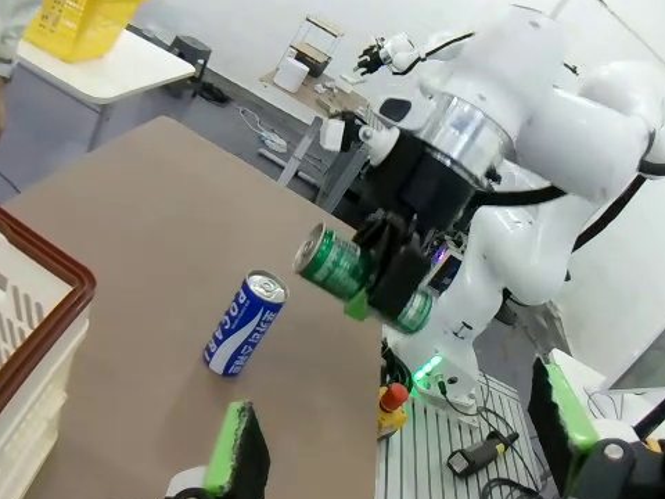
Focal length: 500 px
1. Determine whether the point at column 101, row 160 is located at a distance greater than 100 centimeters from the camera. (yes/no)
No
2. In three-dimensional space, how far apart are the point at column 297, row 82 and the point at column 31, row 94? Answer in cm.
152.6 centimeters
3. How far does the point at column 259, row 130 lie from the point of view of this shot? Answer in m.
3.685 meters
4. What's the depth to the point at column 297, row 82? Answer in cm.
233.8 centimeters
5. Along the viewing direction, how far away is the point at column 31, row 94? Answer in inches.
93.9 inches
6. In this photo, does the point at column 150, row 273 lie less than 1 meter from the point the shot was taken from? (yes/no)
Yes
